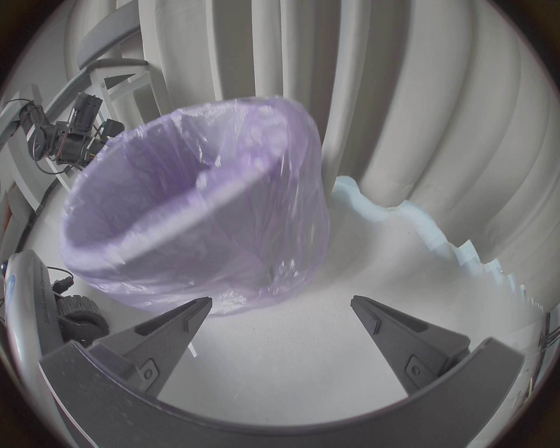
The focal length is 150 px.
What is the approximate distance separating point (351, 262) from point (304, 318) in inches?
5.81

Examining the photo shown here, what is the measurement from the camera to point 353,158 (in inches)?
14.31

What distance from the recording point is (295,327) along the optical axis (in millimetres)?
224

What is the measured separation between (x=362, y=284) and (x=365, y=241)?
0.350 feet

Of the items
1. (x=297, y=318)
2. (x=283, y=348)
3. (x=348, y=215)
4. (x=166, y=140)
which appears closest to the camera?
(x=166, y=140)

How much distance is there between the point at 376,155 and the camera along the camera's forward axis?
0.924 ft

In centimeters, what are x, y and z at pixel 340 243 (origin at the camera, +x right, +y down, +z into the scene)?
(13.6, 4.2, 32.5)

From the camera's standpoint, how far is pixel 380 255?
0.988 ft

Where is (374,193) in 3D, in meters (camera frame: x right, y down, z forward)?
(0.233, -0.078, 0.330)

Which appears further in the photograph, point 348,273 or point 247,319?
point 348,273

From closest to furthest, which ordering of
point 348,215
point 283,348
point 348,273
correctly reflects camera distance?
point 283,348 < point 348,273 < point 348,215

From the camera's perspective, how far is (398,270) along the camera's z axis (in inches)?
10.84

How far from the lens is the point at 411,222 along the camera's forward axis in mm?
356

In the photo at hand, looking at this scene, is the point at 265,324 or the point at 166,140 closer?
the point at 166,140

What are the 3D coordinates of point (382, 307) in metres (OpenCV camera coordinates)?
(0.056, 0.045, 0.066)

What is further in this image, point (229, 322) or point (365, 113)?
point (365, 113)

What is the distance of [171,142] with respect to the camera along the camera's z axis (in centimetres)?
17.1

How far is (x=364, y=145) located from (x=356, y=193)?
0.144 metres

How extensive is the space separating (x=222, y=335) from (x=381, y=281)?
12.59 inches

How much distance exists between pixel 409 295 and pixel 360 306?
290mm

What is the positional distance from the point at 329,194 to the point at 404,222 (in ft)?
0.796

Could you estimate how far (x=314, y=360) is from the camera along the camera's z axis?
186 mm

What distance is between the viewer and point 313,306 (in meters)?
0.248
